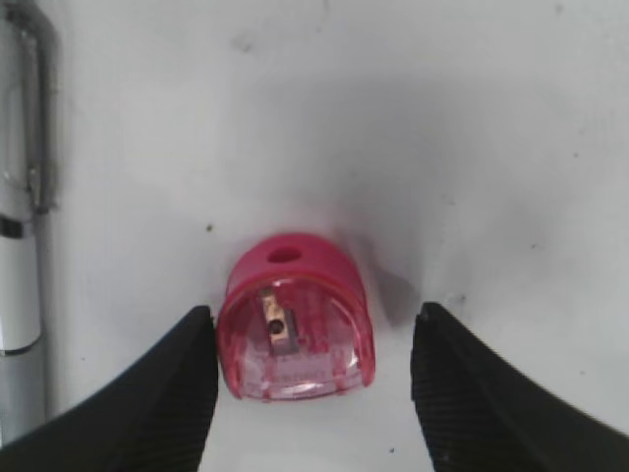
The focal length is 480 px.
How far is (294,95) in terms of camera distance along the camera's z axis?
0.105 metres

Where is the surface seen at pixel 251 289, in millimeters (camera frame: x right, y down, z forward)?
(-14, 16, 105)

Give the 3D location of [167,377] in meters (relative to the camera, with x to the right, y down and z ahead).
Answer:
(-0.026, 0.028, 0.085)

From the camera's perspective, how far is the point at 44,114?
0.344ft

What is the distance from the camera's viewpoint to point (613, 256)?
12.1 cm

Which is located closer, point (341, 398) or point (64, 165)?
point (64, 165)

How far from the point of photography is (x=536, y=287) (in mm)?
125

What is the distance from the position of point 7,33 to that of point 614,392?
0.572 feet

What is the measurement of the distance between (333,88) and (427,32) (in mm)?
22

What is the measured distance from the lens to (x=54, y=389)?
0.138 m

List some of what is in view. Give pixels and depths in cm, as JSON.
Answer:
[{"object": "red pencil sharpener", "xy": [296, 329], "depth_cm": 10.8}]

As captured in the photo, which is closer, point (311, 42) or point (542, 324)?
point (311, 42)

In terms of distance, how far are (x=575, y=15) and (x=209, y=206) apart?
0.089 meters

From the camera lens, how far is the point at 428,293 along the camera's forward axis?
0.126 meters

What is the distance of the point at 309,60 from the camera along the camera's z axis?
0.102 meters

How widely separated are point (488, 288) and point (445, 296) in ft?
0.036

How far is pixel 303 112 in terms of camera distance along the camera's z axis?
106 millimetres
